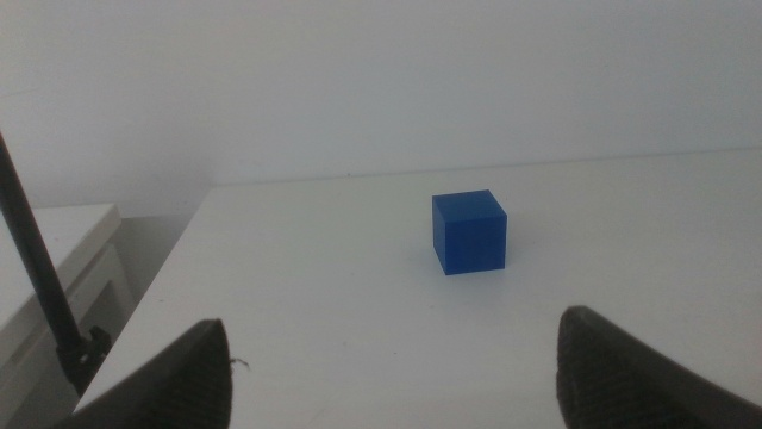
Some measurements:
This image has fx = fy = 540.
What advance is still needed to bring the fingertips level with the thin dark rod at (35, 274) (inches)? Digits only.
11.5

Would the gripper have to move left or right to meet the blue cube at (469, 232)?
right

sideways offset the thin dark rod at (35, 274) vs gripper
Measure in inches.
left: 11.2

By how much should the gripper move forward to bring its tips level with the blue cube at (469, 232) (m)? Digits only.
0.289

